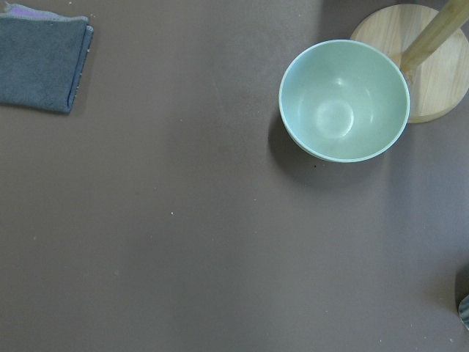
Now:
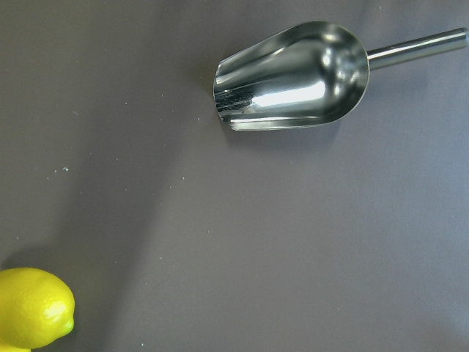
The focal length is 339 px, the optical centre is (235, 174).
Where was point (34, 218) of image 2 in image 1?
out of view
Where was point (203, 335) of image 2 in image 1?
out of view
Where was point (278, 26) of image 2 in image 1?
out of view
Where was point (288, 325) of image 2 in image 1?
out of view
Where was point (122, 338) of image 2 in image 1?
out of view
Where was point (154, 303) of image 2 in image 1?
out of view
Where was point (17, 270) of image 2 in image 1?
out of view
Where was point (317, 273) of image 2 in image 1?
out of view
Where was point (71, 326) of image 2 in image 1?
out of view
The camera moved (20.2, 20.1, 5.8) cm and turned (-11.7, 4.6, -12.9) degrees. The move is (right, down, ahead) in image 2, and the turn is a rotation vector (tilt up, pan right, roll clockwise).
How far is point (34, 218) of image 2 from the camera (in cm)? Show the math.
Match in image 1: out of view, so can't triangulate
Depth ≈ 34.6 cm
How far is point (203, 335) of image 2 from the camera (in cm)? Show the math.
Match in image 1: out of view, so can't triangulate
Depth ≈ 36.1 cm
